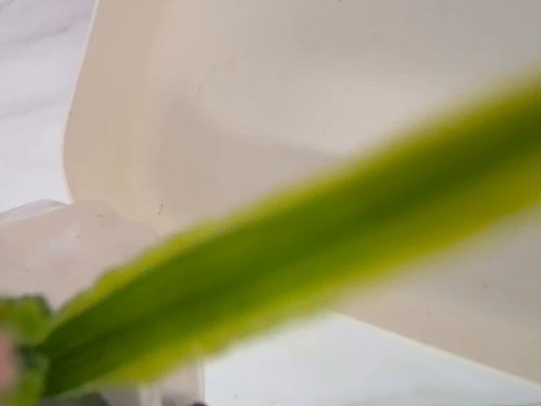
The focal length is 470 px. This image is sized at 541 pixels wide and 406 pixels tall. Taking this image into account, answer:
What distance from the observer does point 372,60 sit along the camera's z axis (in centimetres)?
26.6

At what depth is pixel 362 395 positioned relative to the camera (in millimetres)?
253

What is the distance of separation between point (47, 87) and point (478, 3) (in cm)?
25.1

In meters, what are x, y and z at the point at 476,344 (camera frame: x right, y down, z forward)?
(0.090, 0.060, 0.251)

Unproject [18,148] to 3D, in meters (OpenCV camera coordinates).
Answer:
(-0.171, -0.035, 0.286)

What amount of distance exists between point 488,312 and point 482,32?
12.6cm

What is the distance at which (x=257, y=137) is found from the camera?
0.266 meters

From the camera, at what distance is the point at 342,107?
0.265 m

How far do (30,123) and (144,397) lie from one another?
0.269 meters

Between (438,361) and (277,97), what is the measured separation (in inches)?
5.71

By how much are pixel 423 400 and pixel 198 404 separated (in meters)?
0.196

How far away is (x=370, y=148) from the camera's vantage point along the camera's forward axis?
24.9 cm

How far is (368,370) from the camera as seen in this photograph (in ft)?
0.834

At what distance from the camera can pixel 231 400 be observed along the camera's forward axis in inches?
10.12

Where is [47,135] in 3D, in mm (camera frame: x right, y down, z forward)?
(-149, -42, 285)

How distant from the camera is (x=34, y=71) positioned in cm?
29.1

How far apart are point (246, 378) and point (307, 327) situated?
0.136 feet

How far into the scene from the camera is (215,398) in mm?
258
